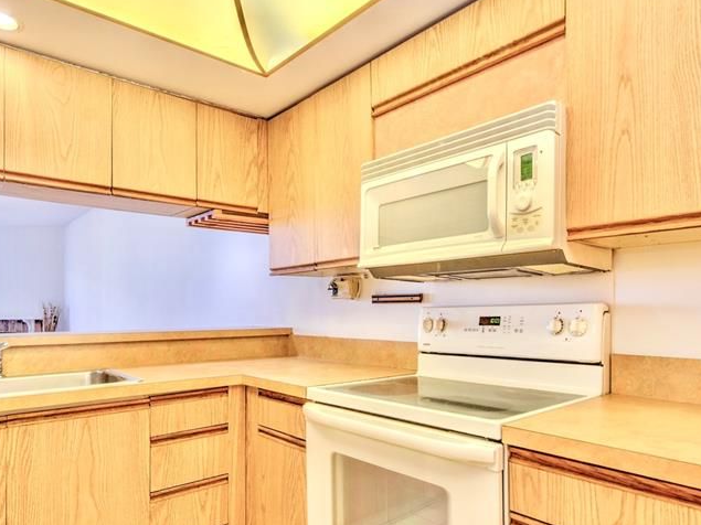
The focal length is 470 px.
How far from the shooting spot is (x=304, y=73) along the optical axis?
2.03m

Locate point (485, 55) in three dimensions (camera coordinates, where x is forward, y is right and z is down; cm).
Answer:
(148, 42, -63)

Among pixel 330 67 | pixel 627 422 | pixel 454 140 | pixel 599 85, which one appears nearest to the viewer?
pixel 627 422

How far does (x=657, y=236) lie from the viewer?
1.21m

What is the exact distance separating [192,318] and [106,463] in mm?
2425

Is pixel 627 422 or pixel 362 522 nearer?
pixel 627 422

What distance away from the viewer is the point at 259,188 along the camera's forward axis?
2454 mm

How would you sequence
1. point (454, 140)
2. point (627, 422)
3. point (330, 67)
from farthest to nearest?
point (330, 67) > point (454, 140) > point (627, 422)

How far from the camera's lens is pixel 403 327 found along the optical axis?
2.06 meters

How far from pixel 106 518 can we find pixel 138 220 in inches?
150

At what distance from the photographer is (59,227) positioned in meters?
7.25

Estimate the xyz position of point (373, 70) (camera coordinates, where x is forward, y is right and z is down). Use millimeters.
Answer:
(1883, 96, -745)

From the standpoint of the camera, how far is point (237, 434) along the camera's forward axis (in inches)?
73.8

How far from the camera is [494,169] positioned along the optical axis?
1312 millimetres

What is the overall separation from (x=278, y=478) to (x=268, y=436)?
16 cm

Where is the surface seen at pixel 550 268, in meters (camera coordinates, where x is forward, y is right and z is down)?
(1.39, 0.60, 0.02)

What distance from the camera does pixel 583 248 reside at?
1.31 meters

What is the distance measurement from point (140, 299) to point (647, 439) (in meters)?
4.93

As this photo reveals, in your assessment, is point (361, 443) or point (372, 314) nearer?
point (361, 443)

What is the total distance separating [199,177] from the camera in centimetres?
227

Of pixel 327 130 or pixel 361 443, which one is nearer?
pixel 361 443

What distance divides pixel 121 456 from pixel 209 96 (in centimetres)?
160

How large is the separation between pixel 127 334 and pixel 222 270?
4.31ft
